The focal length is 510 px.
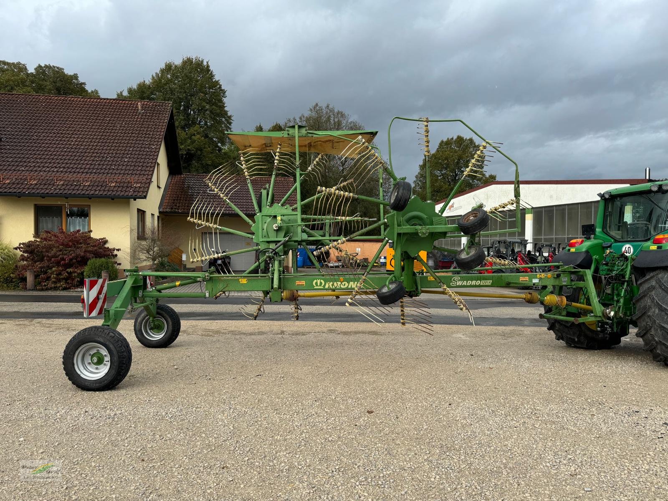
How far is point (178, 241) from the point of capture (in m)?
19.4

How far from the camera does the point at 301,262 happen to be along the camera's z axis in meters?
13.3

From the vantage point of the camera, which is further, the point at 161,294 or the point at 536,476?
the point at 161,294

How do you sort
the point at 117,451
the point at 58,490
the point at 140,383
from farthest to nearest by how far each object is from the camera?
the point at 140,383 > the point at 117,451 > the point at 58,490

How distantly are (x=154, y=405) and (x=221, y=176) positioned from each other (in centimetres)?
354

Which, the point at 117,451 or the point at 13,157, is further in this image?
the point at 13,157

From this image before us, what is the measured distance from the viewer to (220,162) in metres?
37.0

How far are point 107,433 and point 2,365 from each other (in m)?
3.14

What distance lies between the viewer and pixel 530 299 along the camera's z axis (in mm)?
6414

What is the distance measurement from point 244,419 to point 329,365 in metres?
2.02

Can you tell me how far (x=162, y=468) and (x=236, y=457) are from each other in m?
0.49

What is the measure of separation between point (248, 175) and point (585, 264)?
4827 millimetres

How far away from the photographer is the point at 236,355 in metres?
6.84

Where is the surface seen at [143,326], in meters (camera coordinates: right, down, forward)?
(-2.73, 1.09, 7.28)

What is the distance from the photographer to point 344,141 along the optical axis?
6.95m

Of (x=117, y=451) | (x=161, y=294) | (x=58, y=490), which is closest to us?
(x=58, y=490)

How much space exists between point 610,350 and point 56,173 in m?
17.7

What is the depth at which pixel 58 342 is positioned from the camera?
7.64 meters

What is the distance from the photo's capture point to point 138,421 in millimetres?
4281

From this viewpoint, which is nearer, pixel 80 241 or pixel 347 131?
pixel 347 131

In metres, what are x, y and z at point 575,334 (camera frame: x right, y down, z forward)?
(3.40, 1.18, 7.15)

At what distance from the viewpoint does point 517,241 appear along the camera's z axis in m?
18.8

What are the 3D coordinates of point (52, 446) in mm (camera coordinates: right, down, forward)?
(-2090, 1455, 3770)
